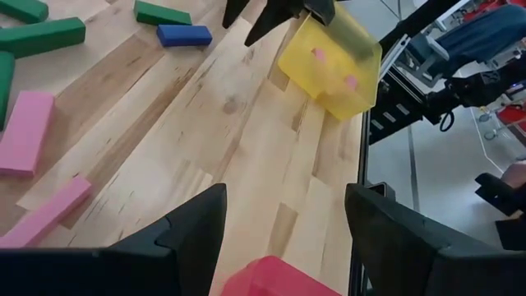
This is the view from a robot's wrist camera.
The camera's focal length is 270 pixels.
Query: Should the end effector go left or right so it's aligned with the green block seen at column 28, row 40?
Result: left
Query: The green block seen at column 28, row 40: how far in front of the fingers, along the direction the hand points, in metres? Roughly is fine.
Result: 0.17 metres
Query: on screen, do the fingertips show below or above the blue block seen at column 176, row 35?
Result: below
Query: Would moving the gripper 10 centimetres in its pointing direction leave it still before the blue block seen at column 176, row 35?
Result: yep
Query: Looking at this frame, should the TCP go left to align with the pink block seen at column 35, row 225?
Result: yep
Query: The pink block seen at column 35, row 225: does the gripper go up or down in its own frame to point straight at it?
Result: down
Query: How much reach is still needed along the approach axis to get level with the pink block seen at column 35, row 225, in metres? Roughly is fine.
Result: 0.07 metres
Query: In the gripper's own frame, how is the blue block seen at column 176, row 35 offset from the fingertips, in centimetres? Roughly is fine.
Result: left by 13 centimetres, up by 8 centimetres and forward by 29 centimetres
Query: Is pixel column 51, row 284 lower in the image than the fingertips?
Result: yep
